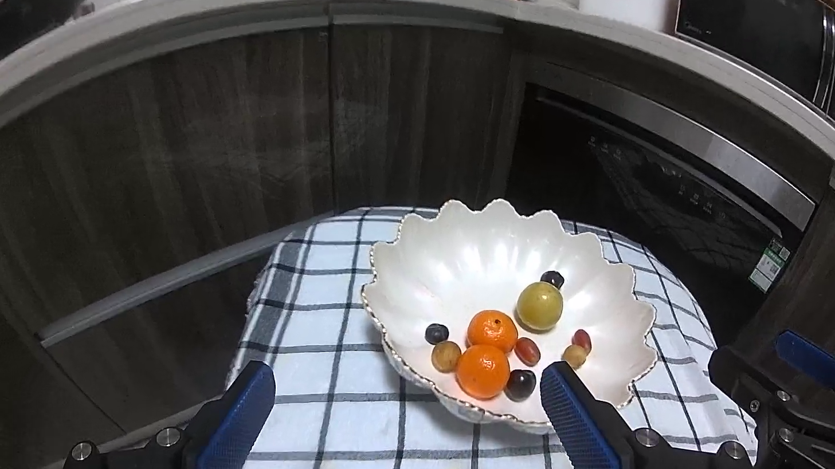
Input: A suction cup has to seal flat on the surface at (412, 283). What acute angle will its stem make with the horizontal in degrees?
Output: 48
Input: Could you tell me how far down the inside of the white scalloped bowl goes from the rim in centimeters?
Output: 6.2
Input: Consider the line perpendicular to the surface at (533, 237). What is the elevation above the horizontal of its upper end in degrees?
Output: 40
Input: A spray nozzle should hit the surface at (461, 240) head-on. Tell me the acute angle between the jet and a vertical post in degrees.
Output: 49
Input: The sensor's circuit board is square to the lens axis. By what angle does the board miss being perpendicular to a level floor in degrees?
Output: 35
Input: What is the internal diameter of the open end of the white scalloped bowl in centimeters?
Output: 27.2
